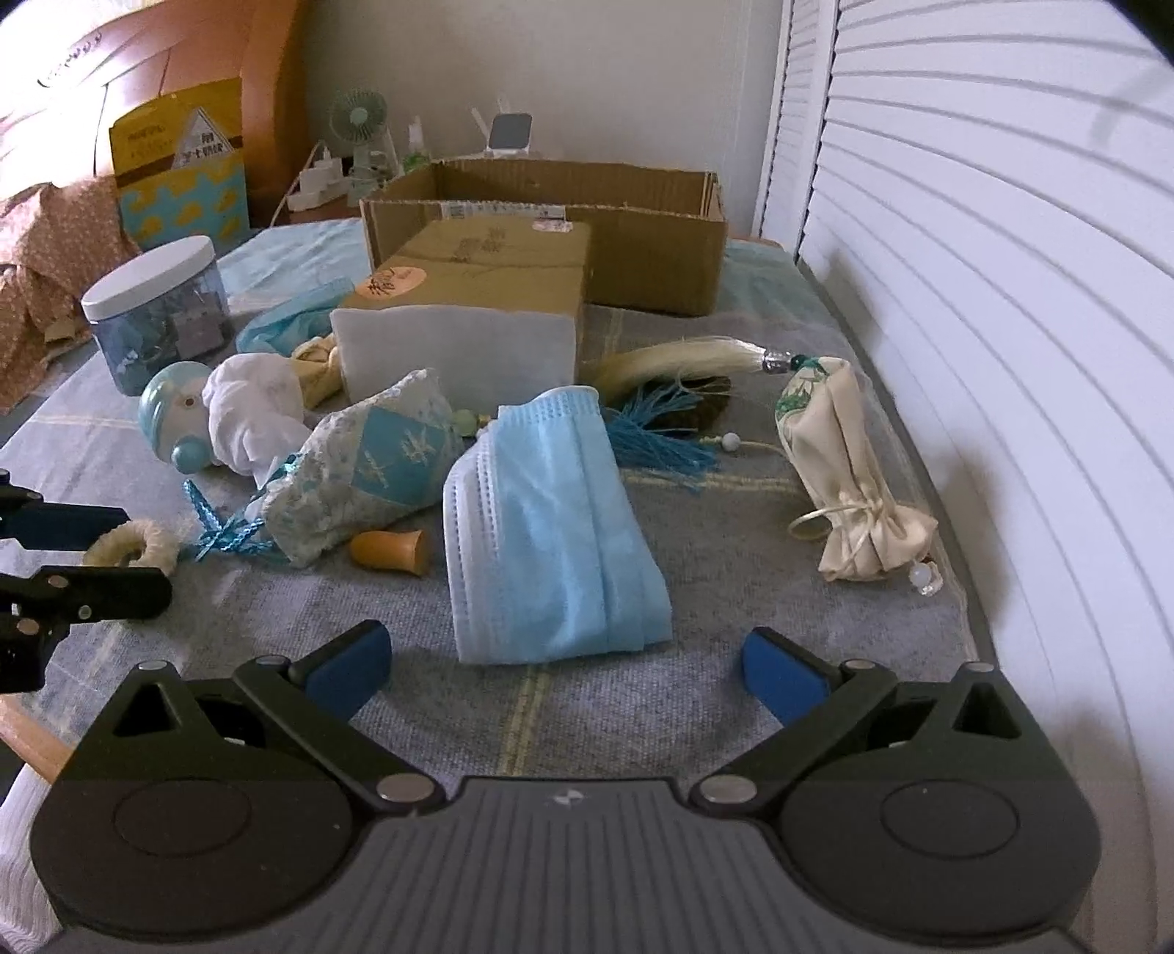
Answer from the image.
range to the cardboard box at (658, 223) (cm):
28
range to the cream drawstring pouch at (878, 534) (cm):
15
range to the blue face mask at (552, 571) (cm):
15
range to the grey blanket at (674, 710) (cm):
14
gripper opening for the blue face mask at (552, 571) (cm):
5
